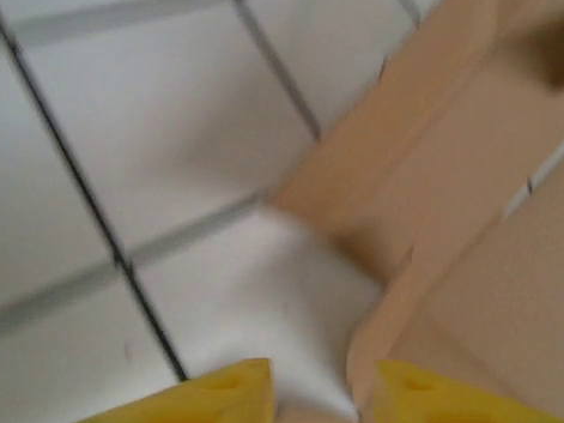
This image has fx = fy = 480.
With the spot at [200, 421] as zero, what's the depth of the spot at [338, 374]? 11 cm
Any idea how far the spot at [248, 219] is from the spot at [552, 78]? 13 cm
Looking at this photo, what's the depth of the spot at [329, 283]? 19 cm
